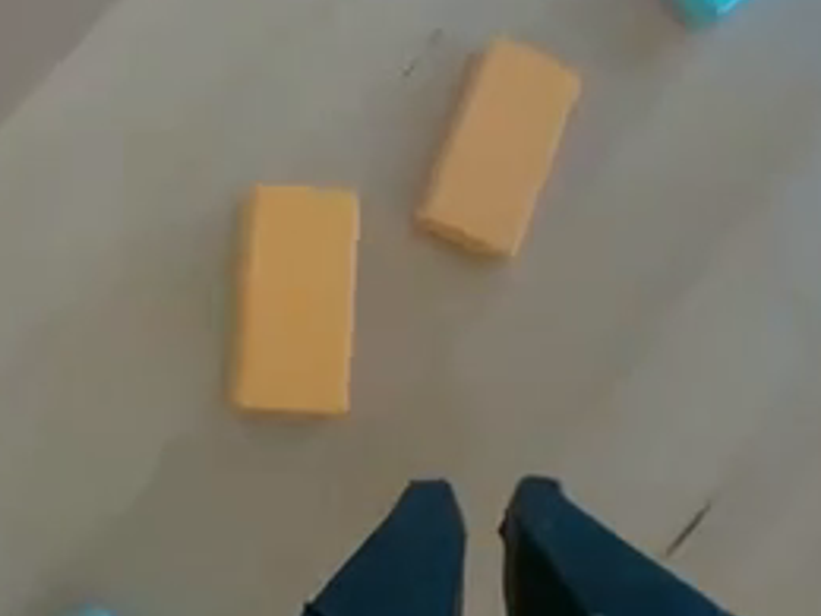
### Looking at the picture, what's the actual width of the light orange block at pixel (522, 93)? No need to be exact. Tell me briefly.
Roughly 3 centimetres.

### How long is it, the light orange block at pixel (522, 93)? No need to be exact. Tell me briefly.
It measures roughly 7 centimetres.

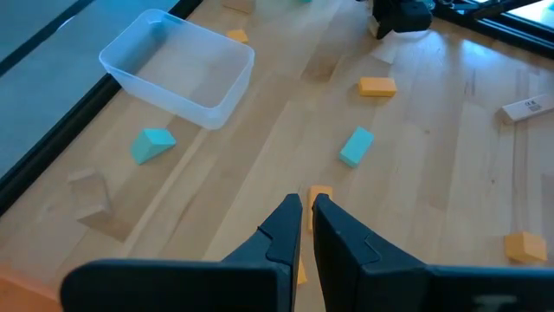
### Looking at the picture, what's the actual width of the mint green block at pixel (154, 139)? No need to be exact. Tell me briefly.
Roughly 4 centimetres.

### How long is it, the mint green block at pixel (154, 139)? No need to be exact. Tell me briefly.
It measures roughly 6 centimetres.

